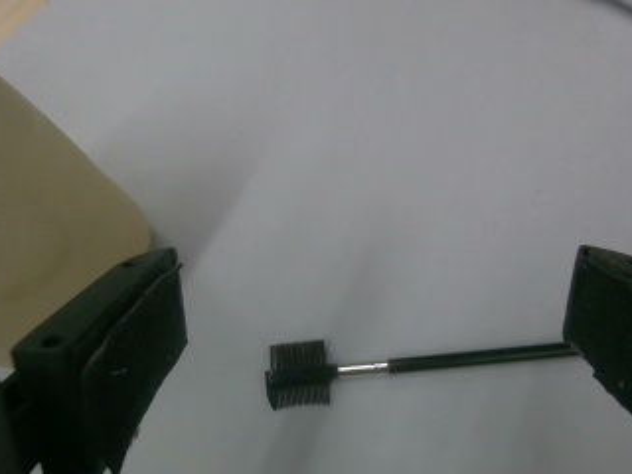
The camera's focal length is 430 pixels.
the point at (293, 388) z-depth ... 6.8 inches
the point at (83, 392) distance from lens ... 2.4 inches
lens-to-point at (267, 360) distance ... 7.1 inches
